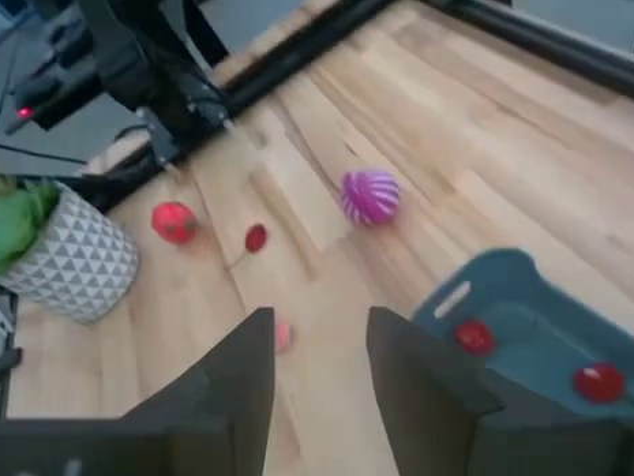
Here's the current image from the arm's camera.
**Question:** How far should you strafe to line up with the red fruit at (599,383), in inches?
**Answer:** 7.0 in right.

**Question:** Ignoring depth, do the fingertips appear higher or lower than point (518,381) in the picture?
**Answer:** Higher.

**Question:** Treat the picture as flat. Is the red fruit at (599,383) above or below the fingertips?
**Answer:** Below.

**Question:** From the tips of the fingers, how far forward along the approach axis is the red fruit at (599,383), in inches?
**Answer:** 4.8 in.

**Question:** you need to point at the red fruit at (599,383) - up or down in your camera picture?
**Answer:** Down.

